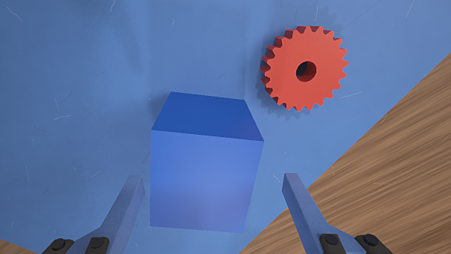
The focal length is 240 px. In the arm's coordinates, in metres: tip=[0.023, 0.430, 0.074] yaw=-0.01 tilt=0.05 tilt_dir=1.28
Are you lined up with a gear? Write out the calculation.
Gear: at (315, 73)
Where the gripper would land: (211, 132)
Error right in the image ≈ 0.072 m
Error up in the image ≈ 0.050 m
Image right, in the arm's axes = (cos(yaw), sin(yaw)) = (cos(-0.01), sin(-0.01)) = (1.000, -0.010)
Image up, in the arm's axes = (-sin(yaw), cos(yaw)) = (0.010, 1.000)
Move = error right * image right + error up * image up = 0.072 * (1.000, -0.010) + 0.050 * (0.010, 1.000) = (0.072, 0.049) m
Target = tip + move = (0.023, 0.430) + (0.072, 0.049) = (0.095, 0.479) m
Distance to move = sqrt(0.072^2 + 0.049^2) = 0.087 m
Lined up (within 0.02 m)? 0.087 >= 0.02, so no
